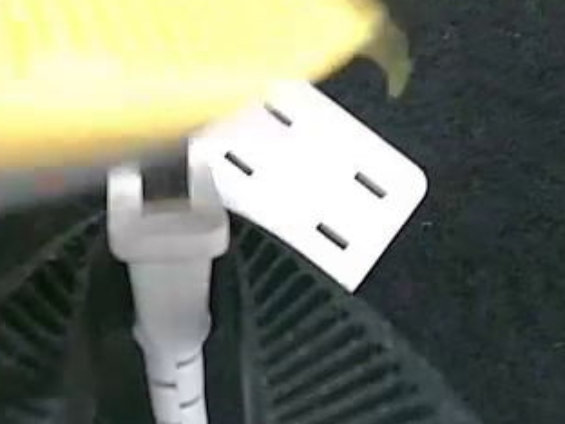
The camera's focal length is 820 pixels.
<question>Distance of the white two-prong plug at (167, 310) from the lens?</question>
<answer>11.9 centimeters.</answer>
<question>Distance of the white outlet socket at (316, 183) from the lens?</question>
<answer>15.3 centimeters.</answer>
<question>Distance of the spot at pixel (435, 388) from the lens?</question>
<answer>9.6 centimeters.</answer>
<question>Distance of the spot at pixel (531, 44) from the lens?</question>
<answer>18.7 centimeters.</answer>
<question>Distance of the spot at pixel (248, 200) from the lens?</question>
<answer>15.1 centimeters.</answer>
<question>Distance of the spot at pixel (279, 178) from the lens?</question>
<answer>15.3 centimeters.</answer>
